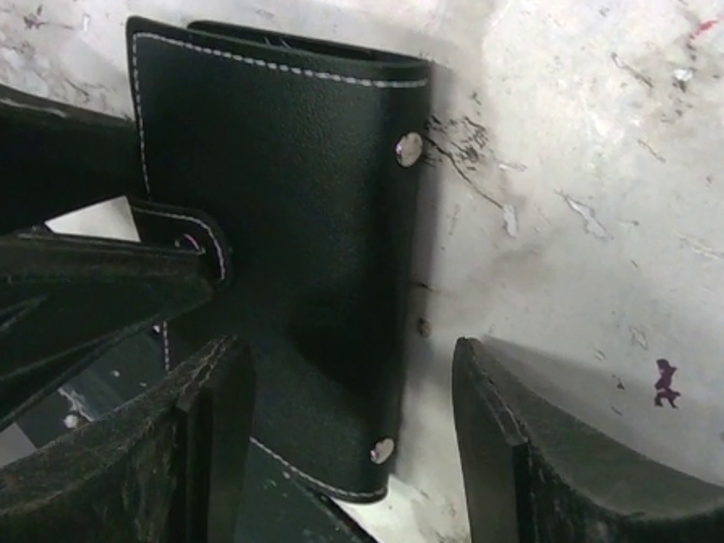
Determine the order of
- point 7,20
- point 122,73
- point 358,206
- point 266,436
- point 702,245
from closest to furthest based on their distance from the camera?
point 702,245 → point 358,206 → point 266,436 → point 122,73 → point 7,20

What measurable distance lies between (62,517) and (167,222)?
116 mm

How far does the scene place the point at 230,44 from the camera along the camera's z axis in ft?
0.459

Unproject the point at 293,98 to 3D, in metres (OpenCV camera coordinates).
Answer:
(-0.013, -0.033, 0.135)

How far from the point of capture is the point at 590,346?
0.131 meters

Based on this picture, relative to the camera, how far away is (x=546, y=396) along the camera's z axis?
0.464ft

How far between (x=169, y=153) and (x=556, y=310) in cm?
9.5

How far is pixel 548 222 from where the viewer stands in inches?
5.11

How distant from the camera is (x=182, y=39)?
14.8 cm

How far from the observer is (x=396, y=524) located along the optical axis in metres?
0.184

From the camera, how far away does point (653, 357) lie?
0.407 ft

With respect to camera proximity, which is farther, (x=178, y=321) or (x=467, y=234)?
(x=178, y=321)

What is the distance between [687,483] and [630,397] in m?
0.058

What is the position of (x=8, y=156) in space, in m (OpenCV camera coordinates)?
(-0.085, -0.028, 0.169)

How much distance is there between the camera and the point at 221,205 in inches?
6.28

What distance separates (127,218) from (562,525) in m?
0.192

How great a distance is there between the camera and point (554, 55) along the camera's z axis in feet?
0.392

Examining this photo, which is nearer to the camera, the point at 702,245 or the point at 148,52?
the point at 702,245

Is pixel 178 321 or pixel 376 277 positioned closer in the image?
pixel 376 277

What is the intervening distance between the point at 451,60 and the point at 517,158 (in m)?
0.023

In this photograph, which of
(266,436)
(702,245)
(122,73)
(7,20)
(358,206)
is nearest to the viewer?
(702,245)

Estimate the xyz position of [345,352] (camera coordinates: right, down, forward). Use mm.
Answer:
(-3, 18, 153)
